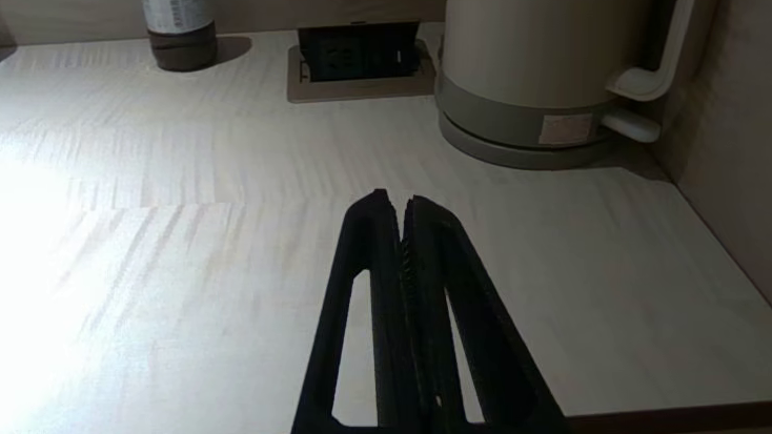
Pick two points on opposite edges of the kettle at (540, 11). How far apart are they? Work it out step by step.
True size ≈ 16.9 cm
Edge pixels: (447, 1), (702, 30)
Size in pixels = √((702 - 447)² + (30 - 1)²) = 257 px
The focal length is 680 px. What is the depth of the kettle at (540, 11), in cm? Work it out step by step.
Depth = focal length × true size / size in pixels = 680 × 16.9 / 257 = 44.7 cm
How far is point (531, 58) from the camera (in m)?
0.45
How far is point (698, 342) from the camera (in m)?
0.37
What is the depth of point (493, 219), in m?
0.45
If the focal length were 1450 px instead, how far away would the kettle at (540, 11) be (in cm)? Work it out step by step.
Depth = focal length × true size / size in pixels = 1450 × 16.9 / 257 = 95.4 cm
